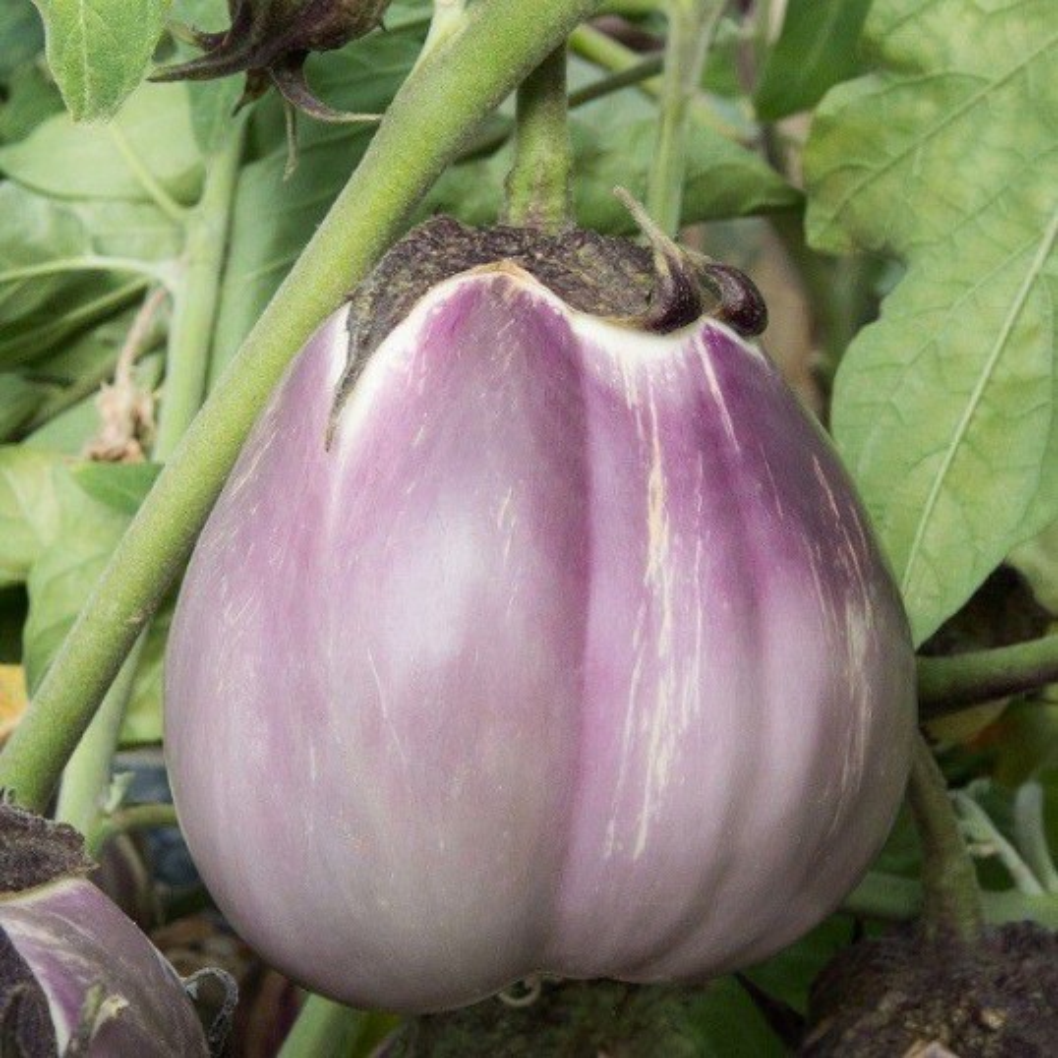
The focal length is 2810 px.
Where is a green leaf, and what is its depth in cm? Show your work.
Pixel: (622, 164)
Edge pixels: (437, 183), (787, 183)
Apparent size = 787 − 437 = 350 px
True size ≈ 7.9 cm
Depth = focal length × true size / apparent size = 2810 × 7.9 / 350 = 63.4 cm
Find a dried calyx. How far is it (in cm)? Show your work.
Pixel: (565, 274)
Edge pixels: (356, 290), (746, 278)
Apparent size = √((746 − 356)² + (290 − 278)²) = 390 px
True size ≈ 6.1 cm
Depth = focal length × true size / apparent size = 2810 × 6.1 / 390 = 44.0 cm
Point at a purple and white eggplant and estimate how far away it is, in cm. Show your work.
Pixel: (537, 640)
Edge pixels: (449, 1005), (626, 244)
Apparent size = √((626 − 449)² + (1005 − 244)²) = 781 px
True size ≈ 11.7 cm
Depth = focal length × true size / apparent size = 2810 × 11.7 / 781 = 42.1 cm
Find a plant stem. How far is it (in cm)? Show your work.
Pixel: (176, 423)
Edge pixels: (81, 830), (240, 117)
Apparent size = √((240 − 81)² + (830 − 117)²) = 731 px
True size ≈ 15.9 cm
Depth = focal length × true size / apparent size = 2810 × 15.9 / 731 = 61.1 cm
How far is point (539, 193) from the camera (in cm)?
45.8
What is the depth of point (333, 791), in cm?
41.8
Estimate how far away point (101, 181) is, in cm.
66.5
